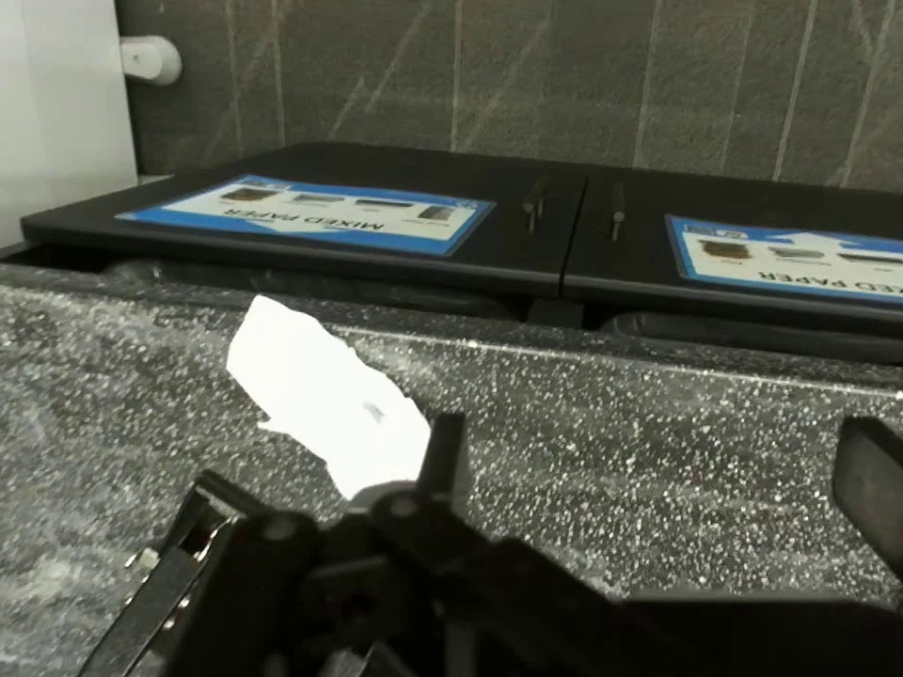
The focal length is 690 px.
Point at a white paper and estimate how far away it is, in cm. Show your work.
Position in the image: (334, 402)
Opposite edges: (293, 437), (360, 359)
Span in the image = √((360 − 293)² + (437 − 359)²) = 103 px
Physical span ≈ 5.3 cm
Depth = focal length × physical span / span in the image = 690 × 5.3 / 103 = 35.5 cm
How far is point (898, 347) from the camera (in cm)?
52.4
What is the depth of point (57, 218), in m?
0.58
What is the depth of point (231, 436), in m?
0.40
